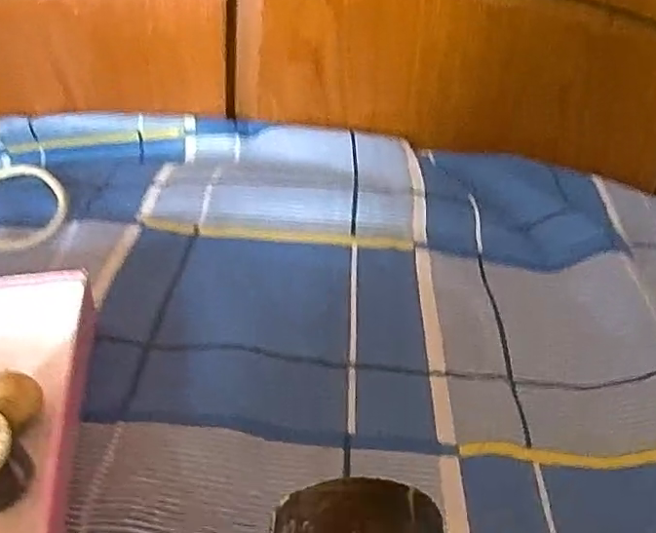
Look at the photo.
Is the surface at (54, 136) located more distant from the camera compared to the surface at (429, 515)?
yes
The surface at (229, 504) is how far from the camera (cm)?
19.9 cm
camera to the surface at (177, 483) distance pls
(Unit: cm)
20.5 cm
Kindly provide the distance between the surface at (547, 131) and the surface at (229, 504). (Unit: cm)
41.9 cm
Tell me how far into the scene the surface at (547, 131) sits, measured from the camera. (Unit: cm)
48.8 cm
